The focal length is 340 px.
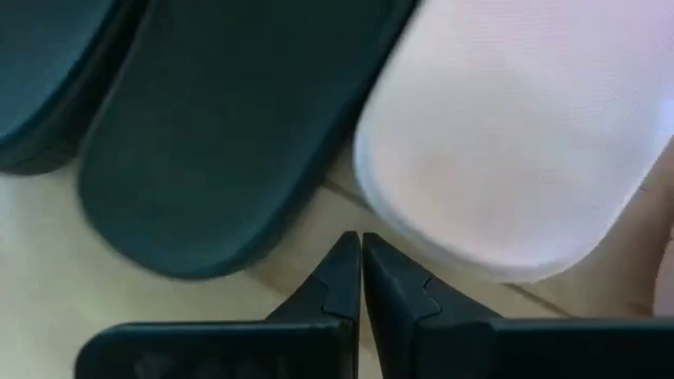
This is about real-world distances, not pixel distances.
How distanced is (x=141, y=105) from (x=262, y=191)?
0.051 meters

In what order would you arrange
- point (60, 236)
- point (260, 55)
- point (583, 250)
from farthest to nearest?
point (60, 236) → point (260, 55) → point (583, 250)

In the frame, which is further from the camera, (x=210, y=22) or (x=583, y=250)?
(x=210, y=22)

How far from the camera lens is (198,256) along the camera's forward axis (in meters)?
0.102

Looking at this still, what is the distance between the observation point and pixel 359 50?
10.4cm

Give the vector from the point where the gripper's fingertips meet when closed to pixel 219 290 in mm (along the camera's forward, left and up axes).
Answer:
(21, 55, -19)

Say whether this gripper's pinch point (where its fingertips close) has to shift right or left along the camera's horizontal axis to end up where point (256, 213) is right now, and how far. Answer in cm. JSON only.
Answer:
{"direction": "left", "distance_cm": 3.4}

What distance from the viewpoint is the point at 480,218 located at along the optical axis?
3.64 inches

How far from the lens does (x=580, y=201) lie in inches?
3.50

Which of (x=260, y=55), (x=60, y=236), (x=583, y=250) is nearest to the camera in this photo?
(x=583, y=250)

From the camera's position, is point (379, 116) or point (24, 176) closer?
point (379, 116)

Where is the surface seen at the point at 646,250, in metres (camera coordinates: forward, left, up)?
(0.112, -0.102, -0.019)

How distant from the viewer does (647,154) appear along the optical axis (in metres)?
0.088

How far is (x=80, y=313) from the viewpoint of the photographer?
5.37 inches

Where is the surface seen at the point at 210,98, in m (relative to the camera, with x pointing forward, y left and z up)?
(0.108, 0.040, 0.029)

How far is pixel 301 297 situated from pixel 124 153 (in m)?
0.082

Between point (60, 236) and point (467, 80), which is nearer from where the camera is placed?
point (467, 80)

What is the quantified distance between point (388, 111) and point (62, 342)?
0.506 ft

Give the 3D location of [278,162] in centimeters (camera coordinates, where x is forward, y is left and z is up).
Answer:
(10.3, 1.7, 0.8)

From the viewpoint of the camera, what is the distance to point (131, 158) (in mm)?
109

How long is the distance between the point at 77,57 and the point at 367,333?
0.138 meters

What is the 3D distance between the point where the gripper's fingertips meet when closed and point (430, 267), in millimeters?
26

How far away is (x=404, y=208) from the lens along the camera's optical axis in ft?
0.315

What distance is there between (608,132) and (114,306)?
17.8 cm

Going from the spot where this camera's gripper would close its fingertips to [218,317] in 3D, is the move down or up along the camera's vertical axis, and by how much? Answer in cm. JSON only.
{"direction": "down", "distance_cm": 2.9}

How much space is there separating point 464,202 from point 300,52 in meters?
0.067

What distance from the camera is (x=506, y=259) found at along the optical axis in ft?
0.293
